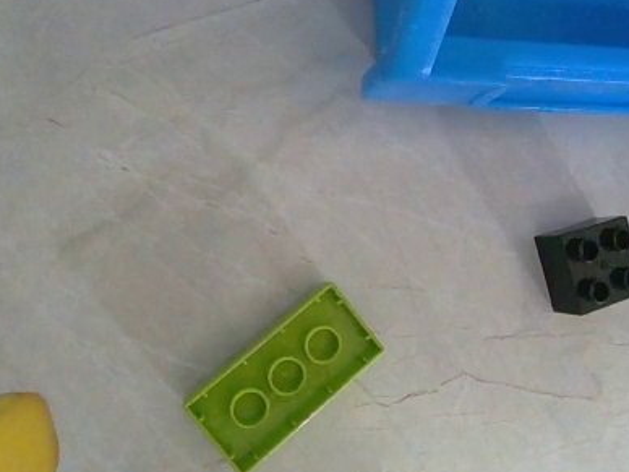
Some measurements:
Compared with panning right, does panning the camera left carry less or more chance of the black cube @ [592, 263] blocking the middle of the view?
less

To approach the black cube @ [592, 263] from the side away from the green brick @ [286, 399], do I come in from the left or right, in the camera view?
right

